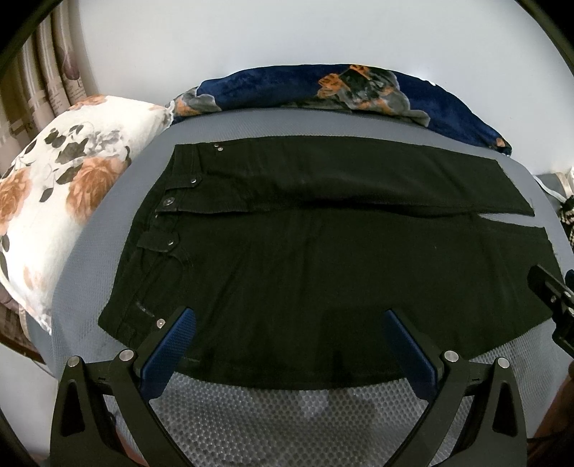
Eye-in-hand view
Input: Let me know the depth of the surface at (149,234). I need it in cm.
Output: That's 24.1 cm.
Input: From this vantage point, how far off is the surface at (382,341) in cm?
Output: Depth: 17.3 cm.
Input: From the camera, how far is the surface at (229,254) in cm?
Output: Approximately 22.9 cm.
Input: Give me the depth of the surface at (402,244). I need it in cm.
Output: The surface at (402,244) sits about 23.2 cm away.
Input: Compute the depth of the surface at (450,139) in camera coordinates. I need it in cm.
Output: Looks like 40.3 cm.
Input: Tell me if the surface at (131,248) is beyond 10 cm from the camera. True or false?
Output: true
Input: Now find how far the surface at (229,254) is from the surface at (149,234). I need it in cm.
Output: It's about 11.7 cm.
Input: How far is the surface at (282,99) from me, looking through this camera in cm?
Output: 44.5 cm, roughly.
